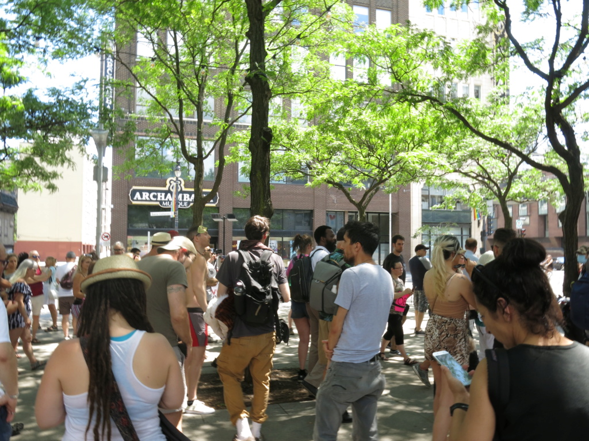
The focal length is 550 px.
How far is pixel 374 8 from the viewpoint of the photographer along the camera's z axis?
1583 inches

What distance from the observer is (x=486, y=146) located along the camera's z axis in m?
21.3

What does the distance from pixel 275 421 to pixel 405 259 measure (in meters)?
36.5

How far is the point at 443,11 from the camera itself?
42344 mm

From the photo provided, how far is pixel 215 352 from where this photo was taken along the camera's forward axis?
9445 mm

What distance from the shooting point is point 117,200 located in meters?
35.8

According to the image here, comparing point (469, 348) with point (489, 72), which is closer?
point (469, 348)

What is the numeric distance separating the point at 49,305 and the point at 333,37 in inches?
398

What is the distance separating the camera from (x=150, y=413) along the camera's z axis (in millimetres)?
2268

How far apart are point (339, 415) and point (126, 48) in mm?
27376

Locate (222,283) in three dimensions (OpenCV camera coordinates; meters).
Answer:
(-0.65, 0.57, 4.95)

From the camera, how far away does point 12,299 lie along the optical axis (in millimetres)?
7668

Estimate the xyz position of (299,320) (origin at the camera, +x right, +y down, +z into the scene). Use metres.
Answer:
(0.07, 1.34, 7.32)

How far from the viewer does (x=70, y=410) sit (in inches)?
86.6

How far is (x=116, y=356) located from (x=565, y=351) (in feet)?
5.41

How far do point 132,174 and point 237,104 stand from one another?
20.0m

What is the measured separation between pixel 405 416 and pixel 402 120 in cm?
1235

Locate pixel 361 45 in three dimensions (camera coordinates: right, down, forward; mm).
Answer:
(1852, -4858, 15102)

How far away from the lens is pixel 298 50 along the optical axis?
16953mm

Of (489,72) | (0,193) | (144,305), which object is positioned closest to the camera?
(144,305)

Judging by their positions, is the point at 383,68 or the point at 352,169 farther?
the point at 352,169

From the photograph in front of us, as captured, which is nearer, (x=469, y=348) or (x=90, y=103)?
(x=469, y=348)

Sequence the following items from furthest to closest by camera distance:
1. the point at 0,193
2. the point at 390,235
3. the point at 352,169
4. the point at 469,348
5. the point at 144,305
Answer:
1. the point at 390,235
2. the point at 0,193
3. the point at 352,169
4. the point at 469,348
5. the point at 144,305
